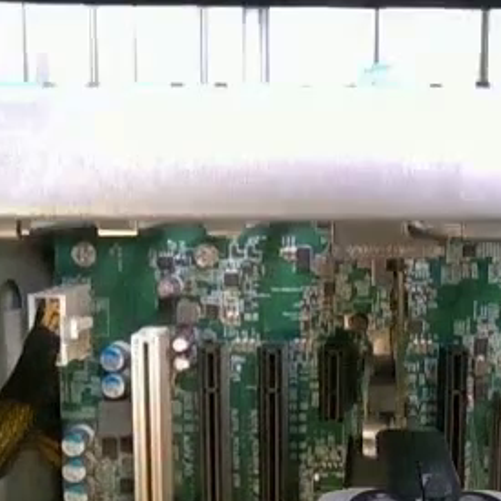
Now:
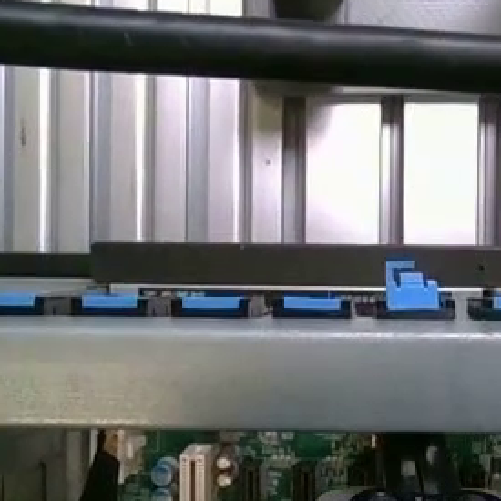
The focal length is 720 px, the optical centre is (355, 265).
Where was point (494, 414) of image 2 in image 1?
[494, 196]
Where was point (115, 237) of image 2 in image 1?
hidden
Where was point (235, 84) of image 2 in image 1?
out of view
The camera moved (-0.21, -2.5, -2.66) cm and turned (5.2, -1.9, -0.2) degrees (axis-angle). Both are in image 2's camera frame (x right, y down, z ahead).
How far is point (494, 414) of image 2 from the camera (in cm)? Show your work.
Match in image 1: (494, 196)
Lens distortion: small
With the camera's turn undone = (494, 196) rotated by (-5.2, 1.9, 0.2) degrees = (518, 262)
Parallax in y = 262 - 414 = -152 px
Pixels from centre = 262 - 265 = -3 px
Depth = (focal length · move down - pixels from centre · move ahead) / parallax = (720 · (-2.5) - (-3) · (-2.66)) / (-152) = (-1800 - 7.98) / (-152) = -1807.98 / (-152) = 11.9 cm
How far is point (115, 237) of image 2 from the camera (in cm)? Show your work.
Match in image 1: hidden, so can't triangulate
Depth by eye ≈ 29.1 cm
